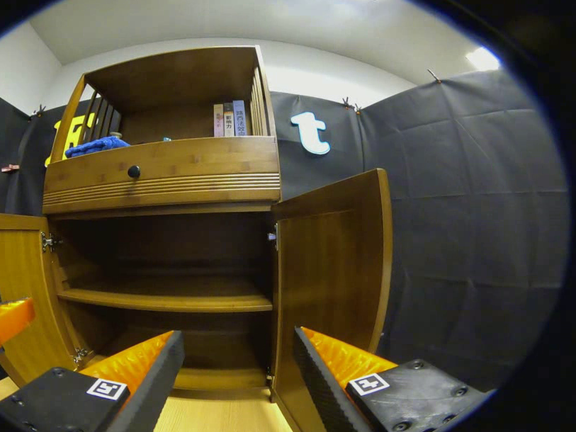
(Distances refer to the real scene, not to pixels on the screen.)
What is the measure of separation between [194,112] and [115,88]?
1.135 feet

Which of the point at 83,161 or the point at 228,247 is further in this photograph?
the point at 228,247

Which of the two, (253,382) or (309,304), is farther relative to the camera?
(253,382)

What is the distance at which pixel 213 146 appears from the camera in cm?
41.6

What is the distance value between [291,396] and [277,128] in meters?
1.208

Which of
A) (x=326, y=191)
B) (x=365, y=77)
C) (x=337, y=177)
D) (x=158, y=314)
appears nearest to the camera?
(x=326, y=191)

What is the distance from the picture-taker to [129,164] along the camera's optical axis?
365 mm

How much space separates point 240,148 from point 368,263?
35.5 centimetres

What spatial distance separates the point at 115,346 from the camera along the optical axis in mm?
475

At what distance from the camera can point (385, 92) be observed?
1.494m

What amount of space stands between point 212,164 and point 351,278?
0.342 m

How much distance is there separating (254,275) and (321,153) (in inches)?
31.32

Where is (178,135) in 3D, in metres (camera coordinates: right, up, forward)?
(-0.404, 0.366, 0.756)

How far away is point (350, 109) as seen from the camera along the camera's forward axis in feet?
4.357

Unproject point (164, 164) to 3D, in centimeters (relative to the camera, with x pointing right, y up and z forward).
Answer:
(-23.5, 11.9, 38.5)

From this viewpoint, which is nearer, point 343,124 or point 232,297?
point 232,297

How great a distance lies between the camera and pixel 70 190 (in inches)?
12.53

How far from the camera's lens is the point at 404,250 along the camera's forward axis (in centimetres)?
98.6

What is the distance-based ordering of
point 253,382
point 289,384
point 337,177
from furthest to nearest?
1. point 337,177
2. point 253,382
3. point 289,384

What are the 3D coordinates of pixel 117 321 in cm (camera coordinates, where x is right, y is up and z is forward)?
(-61.5, -45.7, 58.6)

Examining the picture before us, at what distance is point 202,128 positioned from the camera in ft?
2.571

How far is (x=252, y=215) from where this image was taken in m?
0.826

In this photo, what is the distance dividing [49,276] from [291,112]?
1335 millimetres
